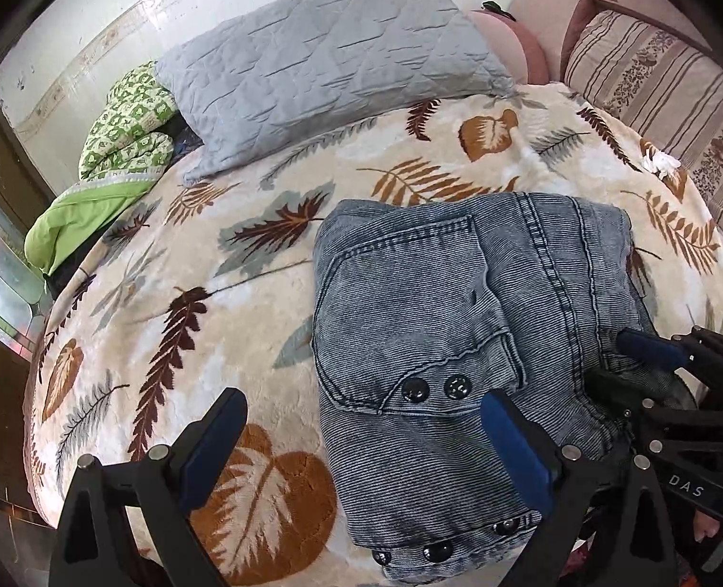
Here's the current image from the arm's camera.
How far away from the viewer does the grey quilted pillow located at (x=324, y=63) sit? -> approx. 37.7 centimeters
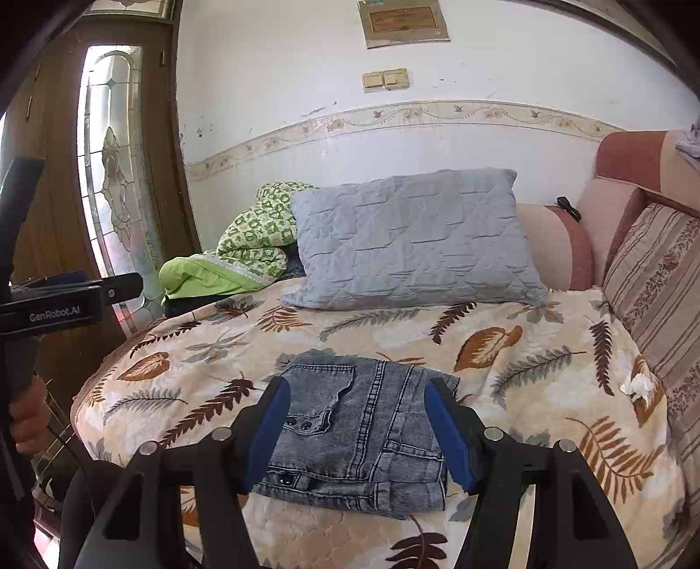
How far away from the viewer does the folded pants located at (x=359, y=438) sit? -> approx. 27.3 centimeters
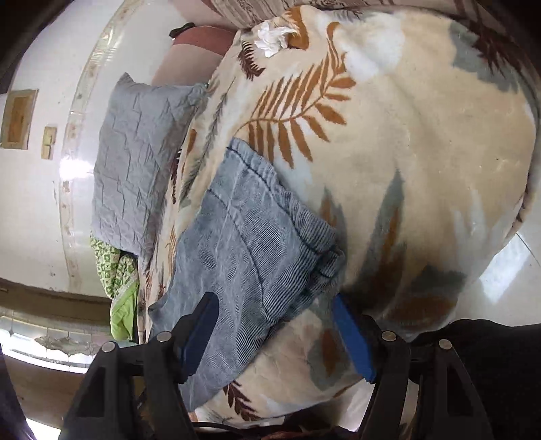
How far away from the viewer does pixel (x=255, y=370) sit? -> approx. 16.1 centimeters
